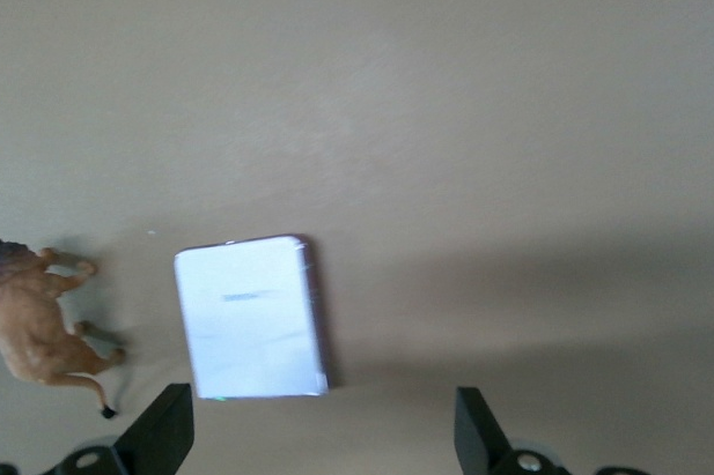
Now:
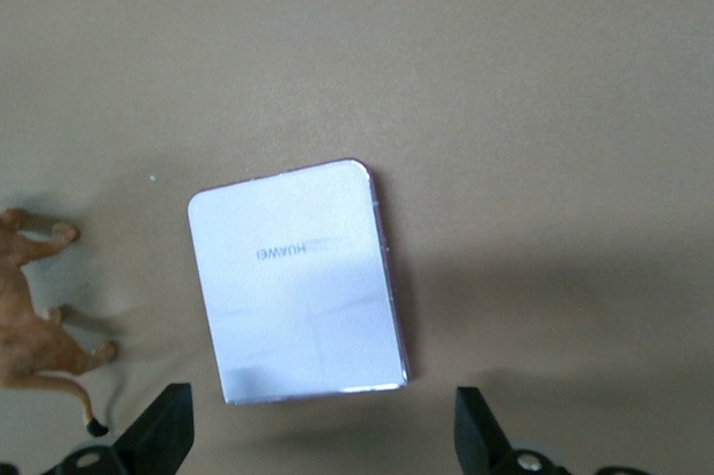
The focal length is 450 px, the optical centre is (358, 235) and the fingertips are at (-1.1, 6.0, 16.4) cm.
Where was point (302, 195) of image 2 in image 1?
[255, 259]
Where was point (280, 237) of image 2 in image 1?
[238, 287]
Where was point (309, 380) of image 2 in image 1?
[261, 387]
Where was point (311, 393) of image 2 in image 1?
[260, 395]
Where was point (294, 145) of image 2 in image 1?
[255, 215]
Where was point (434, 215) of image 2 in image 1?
[354, 272]
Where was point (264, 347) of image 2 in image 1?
[227, 362]
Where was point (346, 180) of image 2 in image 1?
[285, 251]
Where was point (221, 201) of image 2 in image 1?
[198, 258]
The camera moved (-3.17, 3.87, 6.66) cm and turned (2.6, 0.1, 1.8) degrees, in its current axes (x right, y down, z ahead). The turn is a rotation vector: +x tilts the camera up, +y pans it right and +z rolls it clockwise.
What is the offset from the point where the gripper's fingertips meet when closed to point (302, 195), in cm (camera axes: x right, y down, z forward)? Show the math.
In image 1: (255, 259)
Lens distortion: small
Without the rotation = (255, 259) rotated by (-2.6, -0.1, -1.8) degrees = (255, 283)
Parallax in y = 283 - 195 = 88 px
Pixels from centre = 283 - 235 = 48 px
Depth = (focal length × move down - pixels from centre × move ahead) / parallax = (450 × 3.87 - 48 × 6.66) / 88 = (1741.5 - 319.68) / 88 = 1421.82 / 88 = 16.2 cm
Right of the camera = (x - centre x) × depth / focal length = (302 - 358) × 16.2 / 450 = -2.0 cm
Down from the camera = (y - centre y) × depth / focal length = (195 - 235) × 16.2 / 450 = -1.4 cm
From the fingertips = (right, down, depth) - fingertips = (-2.0, -1.4, 16.2) - (-1.1, 6.0, 16.4) = (-0.9, -7.4, -0.2) cm
If I closed now, would that point be between the fingertips? no
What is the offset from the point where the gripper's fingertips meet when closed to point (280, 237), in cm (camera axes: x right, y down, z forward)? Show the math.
In image 1: (238, 287)
Lens distortion: small
Without the rotation = (238, 287) rotated by (-2.6, -0.1, -1.8) degrees = (238, 312)
Parallax in y = 312 - 237 = 75 px
Pixels from centre = 312 - 235 = 77 px
Depth = (focal length × move down - pixels from centre × move ahead) / parallax = (450 × 3.87 - 77 × 6.66) / 75 = (1741.5 - 512.82) / 75 = 1228.68 / 75 = 16.4 cm
Right of the camera = (x - centre x) × depth / focal length = (280 - 358) × 16.4 / 450 = -2.8 cm
Down from the camera = (y - centre y) × depth / focal length = (237 - 235) × 16.4 / 450 = 0.1 cm
From the fingertips = (right, down, depth) - fingertips = (-2.8, 0.1, 16.4) - (-1.1, 6.0, 16.4) = (-1.7, -5.9, 0.0) cm
If I closed now, would that point be between the fingertips? no
